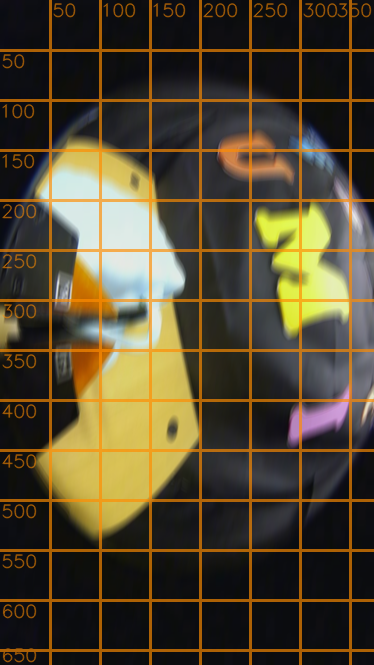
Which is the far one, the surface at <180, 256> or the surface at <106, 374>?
Probably the surface at <180, 256>.

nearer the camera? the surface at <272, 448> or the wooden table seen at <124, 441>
The wooden table seen at <124, 441>, I think.

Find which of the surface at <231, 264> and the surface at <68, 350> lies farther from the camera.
That's the surface at <231, 264>.

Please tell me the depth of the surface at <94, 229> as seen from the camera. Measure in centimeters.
Looks like 10.7 cm.

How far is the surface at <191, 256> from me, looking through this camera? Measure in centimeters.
The camera is 44.5 cm from the surface at <191, 256>.

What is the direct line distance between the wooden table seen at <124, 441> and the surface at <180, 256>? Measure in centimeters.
Roughly 52.1 cm.

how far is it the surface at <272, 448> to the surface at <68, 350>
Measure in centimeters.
Looks like 63.8 cm.

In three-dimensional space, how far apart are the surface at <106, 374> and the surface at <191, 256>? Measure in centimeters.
Straight line: 39.7 cm.

